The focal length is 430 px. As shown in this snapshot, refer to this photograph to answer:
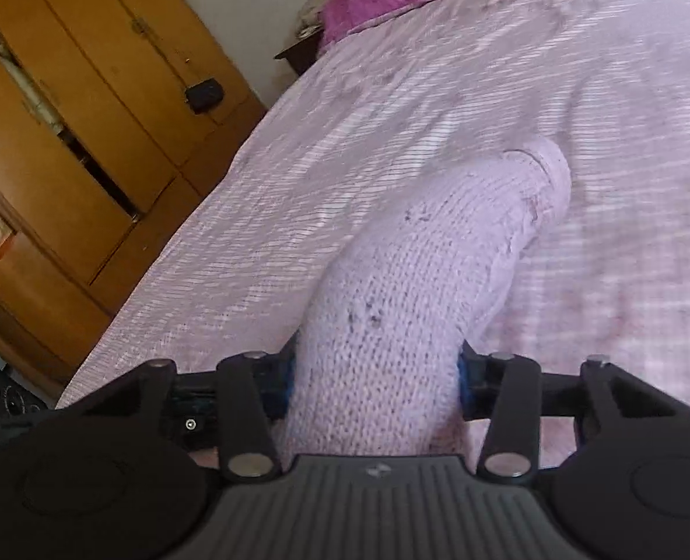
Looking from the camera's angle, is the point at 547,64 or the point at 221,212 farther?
the point at 221,212

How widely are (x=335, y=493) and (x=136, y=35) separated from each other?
104.75 inches

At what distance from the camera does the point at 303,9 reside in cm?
196.6

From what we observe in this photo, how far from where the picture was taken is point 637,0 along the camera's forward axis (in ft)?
1.45

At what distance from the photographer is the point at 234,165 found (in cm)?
108.5

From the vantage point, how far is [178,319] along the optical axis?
0.57 metres

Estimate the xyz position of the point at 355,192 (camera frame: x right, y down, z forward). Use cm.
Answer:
(1.2, -10.7, 52.7)

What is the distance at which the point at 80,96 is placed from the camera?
69.30 inches

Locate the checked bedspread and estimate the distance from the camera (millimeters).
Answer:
(673, 160), 254 millimeters

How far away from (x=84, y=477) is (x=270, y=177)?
2.464ft

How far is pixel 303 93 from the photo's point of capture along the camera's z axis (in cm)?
109.6

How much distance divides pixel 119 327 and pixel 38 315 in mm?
1502

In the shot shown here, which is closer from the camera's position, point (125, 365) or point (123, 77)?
point (125, 365)

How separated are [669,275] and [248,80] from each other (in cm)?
284.7

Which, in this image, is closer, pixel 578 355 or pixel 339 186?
pixel 578 355

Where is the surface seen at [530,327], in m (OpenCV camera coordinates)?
(0.108, 0.030, 0.240)

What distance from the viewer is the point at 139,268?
2032 mm

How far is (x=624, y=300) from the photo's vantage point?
206mm
